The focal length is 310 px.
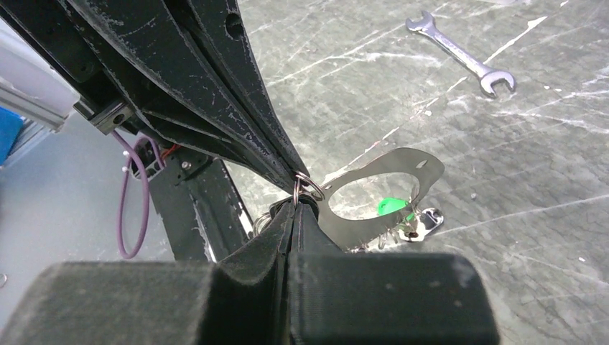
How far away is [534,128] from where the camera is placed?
0.322m

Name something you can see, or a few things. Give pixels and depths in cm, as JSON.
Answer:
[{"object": "flat metal plate", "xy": [406, 159], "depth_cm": 34.9}, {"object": "keys", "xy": [424, 221], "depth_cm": 32.6}]

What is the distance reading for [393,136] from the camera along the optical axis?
1.235 ft

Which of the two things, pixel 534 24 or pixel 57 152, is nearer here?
pixel 534 24

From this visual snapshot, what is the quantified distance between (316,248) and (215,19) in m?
0.084

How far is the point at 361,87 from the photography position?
420mm

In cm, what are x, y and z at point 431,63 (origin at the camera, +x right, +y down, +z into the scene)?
(15.5, -13.7, 39.5)

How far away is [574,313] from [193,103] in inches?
13.05

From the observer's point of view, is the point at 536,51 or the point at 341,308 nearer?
the point at 341,308

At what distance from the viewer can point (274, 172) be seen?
145 mm

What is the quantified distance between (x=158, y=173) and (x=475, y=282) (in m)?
0.531

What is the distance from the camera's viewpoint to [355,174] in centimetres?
36.5

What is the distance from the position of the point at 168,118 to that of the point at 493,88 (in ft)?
1.151

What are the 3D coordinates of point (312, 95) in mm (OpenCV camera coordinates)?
(3, -108, 447)

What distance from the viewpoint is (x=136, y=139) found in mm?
547

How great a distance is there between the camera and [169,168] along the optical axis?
0.485m

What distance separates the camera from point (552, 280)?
269mm

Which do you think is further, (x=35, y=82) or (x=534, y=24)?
(x=35, y=82)
